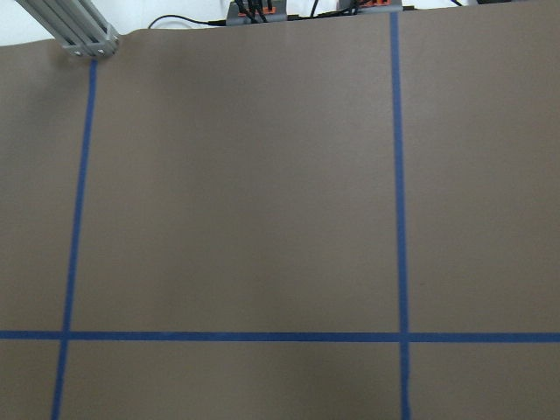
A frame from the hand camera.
[INFO] pixel [352, 22] depth from viewpoint (inches): 20.8
[INFO] pixel [252, 168] camera range (inches): 20.1
[INFO] camera range to pixel [143, 18] (inches): 27.9
[INFO] distance from camera to pixel [309, 388] (inches): 17.6
[INFO] pixel [26, 281] depth (inches): 20.9
[INFO] pixel [543, 102] z-depth (inches): 18.4
